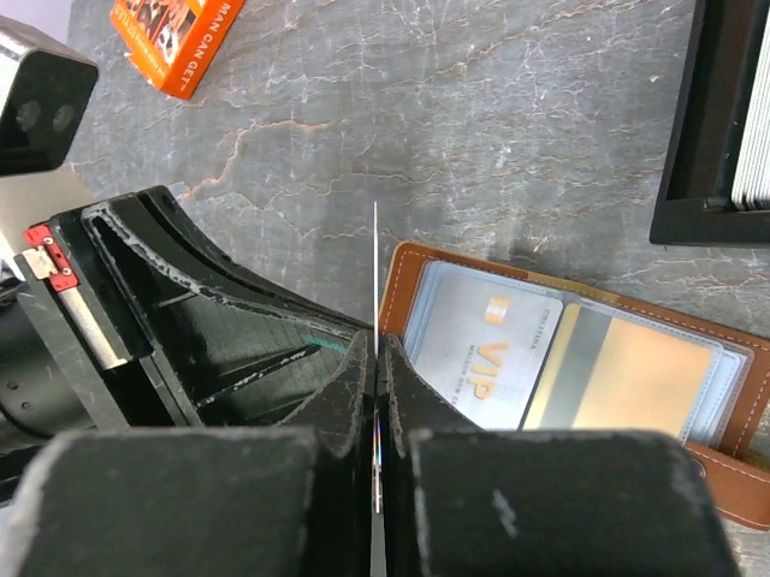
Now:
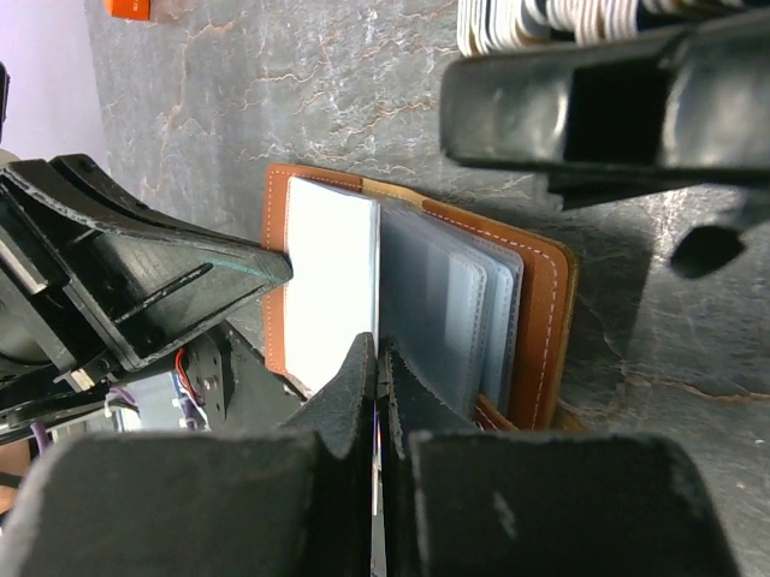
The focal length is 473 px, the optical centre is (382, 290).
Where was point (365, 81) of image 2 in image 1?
[491, 192]
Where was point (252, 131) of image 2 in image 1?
[333, 213]
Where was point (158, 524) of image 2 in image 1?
on the gripper
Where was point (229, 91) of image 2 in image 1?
[306, 177]
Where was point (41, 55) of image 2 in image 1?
out of view
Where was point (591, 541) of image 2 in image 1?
on the gripper
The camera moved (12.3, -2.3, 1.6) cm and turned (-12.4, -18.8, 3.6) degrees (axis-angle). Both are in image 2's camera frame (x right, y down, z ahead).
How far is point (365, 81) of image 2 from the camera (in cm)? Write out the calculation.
Match in image 1: (491, 192)
Lens distortion: small
Without the rotation = (491, 192) rotated by (12.4, 18.8, -3.6) degrees = (681, 39)
Shift in x = 681 − 365 = 316 px
Pixels from centre = 681 − 382 = 299 px
Depth = (focal length × move right − pixels from centre × move ahead) / shift = (473 × 12.3 − 299 × 1.6) / 316 = (5817.9 − 478.4) / 316 = 5339.5 / 316 = 16.9 cm
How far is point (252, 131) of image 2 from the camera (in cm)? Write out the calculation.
Match in image 1: (333, 213)
Lens distortion: small
Without the rotation = (333, 213) rotated by (12.4, 18.8, -3.6) degrees = (484, 97)
Shift in x = 484 − 252 = 232 px
Pixels from centre = 484 − 382 = 102 px
Depth = (focal length × move right − pixels from centre × move ahead) / shift = (473 × 12.3 − 102 × 1.6) / 232 = (5817.9 − 163.2) / 232 = 5654.7 / 232 = 24.4 cm
